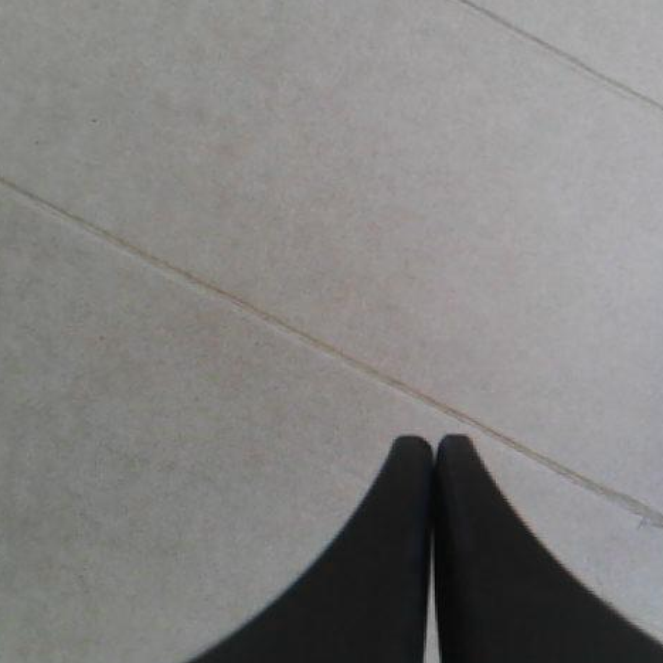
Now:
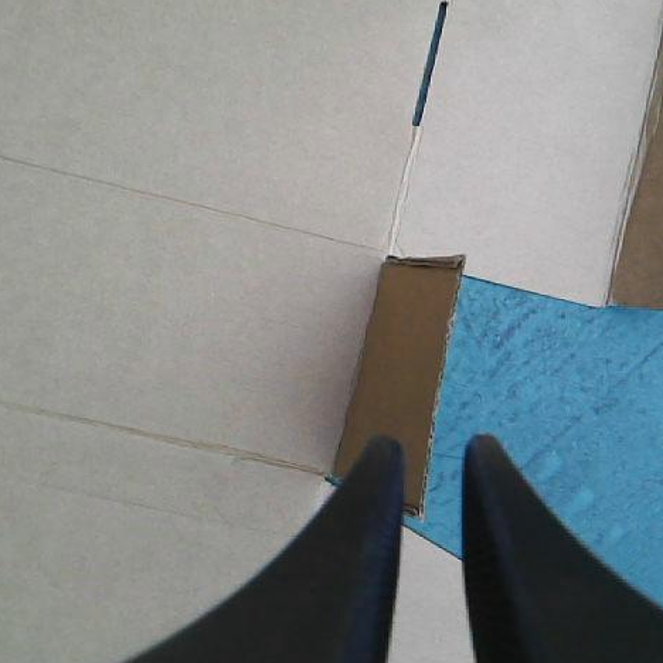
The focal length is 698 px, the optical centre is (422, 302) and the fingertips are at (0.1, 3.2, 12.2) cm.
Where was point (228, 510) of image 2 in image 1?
[615, 588]
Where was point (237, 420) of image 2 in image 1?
[661, 468]
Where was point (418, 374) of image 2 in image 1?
out of view
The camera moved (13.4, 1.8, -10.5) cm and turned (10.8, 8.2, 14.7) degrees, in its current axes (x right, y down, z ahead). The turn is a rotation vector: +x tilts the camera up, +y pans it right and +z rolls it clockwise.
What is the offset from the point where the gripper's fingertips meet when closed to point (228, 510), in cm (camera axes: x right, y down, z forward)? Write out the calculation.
Same point in image 1: (615, 588)
Lens distortion: small
Without the rotation = (615, 588) rotated by (-10.8, -8.2, -14.7) degrees = (611, 689)
Shift in x = 611 − 228 = 383 px
Pixels from centre = 611 − 422 = 189 px
Depth = (focal length × move right − pixels from centre × move ahead) / shift = (698 × 13.4 − 189 × (-10.5)) / 383 = (9353.2 − (-1984.5)) / 383 = 11337.7 / 383 = 29.6 cm
Right of the camera = (x − centre x) × depth / focal length = (228 − 422) × 29.6 / 698 = -8.2 cm
Down from the camera = (y − centre y) × depth / focal length = (510 − 302) × 29.6 / 698 = 8.8 cm
Offset = (right, down, depth) − fingertips = (-8.2, 8.8, 29.6) − (0.1, 3.2, 12.2) = (-8.3, 5.6, 17.4) cm
Between the fingers? no
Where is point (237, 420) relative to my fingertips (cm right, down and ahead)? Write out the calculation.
Same point in image 1: (661, 468)
Lens distortion: small
Without the rotation = (661, 468) rotated by (-10.8, -8.2, -14.7) degrees = (616, 547)
Shift in x = 616 − 237 = 379 px
Pixels from centre = 616 − 422 = 194 px
Depth = (focal length × move right − pixels from centre × move ahead) / shift = (698 × 13.4 − 194 × (-10.5)) / 379 = (9353.2 − (-2037)) / 379 = 11390.2 / 379 = 30.1 cm
Right of the camera = (x − centre x) × depth / focal length = (237 − 422) × 30.1 / 698 = -8.0 cm
Down from the camera = (y − centre y) × depth / focal length = (420 − 302) × 30.1 / 698 = 5.1 cm
Offset = (right, down, depth) − fingertips = (-8.0, 5.1, 30.1) − (0.1, 3.2, 12.2) = (-8.1, 1.9, 17.9) cm
Between the fingers? no
